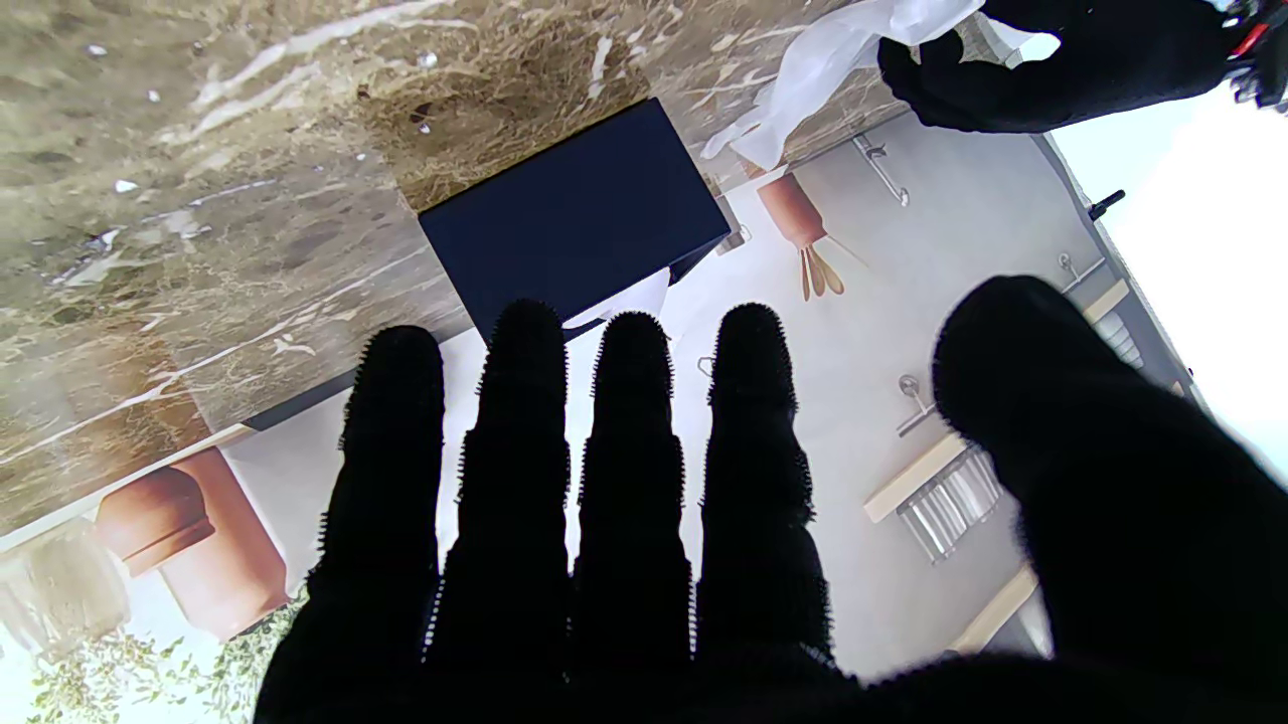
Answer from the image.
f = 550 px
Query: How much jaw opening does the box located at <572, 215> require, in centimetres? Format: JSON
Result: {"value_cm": 7.4}
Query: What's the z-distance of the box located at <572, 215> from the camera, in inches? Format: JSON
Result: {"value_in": 9.9}
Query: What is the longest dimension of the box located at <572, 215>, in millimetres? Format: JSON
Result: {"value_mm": 125}
